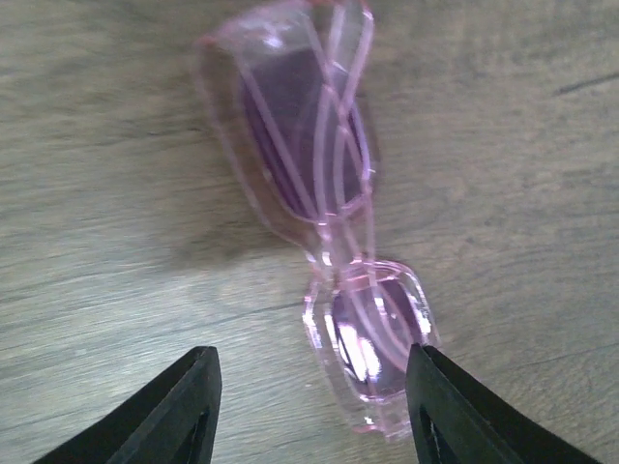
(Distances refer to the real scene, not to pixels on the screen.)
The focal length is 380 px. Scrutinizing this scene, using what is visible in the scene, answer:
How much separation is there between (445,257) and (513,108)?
56 millimetres

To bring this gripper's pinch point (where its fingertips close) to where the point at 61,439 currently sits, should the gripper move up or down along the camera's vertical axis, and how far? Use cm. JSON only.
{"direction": "down", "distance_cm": 3.8}

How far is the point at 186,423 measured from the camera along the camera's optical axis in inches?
3.00

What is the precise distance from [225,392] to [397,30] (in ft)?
0.445

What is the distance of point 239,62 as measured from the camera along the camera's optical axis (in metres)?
0.108

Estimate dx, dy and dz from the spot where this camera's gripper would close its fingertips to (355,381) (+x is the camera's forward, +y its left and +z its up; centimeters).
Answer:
(5.3, -1.7, -2.5)

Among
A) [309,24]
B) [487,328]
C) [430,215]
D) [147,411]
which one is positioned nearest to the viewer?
[147,411]

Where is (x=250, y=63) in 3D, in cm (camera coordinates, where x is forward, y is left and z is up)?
(10.8, 1.7, 4.9)

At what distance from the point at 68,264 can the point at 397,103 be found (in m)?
0.114

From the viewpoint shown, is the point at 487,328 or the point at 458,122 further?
the point at 487,328

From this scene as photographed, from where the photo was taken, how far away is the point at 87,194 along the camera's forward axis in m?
0.110

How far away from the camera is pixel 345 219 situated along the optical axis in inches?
5.04

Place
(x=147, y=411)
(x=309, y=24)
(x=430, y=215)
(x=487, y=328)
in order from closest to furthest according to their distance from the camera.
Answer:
1. (x=147, y=411)
2. (x=309, y=24)
3. (x=430, y=215)
4. (x=487, y=328)

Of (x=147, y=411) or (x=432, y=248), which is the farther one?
(x=432, y=248)

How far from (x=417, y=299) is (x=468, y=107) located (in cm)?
7.0

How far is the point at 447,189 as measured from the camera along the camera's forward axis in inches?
5.20

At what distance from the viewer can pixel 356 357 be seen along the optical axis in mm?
145

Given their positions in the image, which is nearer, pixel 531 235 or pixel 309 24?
pixel 309 24

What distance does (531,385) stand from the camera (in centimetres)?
16.9

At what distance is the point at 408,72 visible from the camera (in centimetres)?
11.8

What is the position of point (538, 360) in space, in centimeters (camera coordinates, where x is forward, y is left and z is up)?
(16.5, -10.2, -5.7)

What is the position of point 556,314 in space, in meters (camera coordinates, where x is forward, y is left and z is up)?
(0.159, -0.106, -0.035)

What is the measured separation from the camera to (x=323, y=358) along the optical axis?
0.467 ft

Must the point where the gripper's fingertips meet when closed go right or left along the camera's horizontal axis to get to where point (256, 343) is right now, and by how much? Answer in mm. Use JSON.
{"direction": "left", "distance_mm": 20}

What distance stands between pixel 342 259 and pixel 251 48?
0.072 metres

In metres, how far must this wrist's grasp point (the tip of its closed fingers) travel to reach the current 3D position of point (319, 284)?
0.041

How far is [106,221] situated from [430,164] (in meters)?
0.105
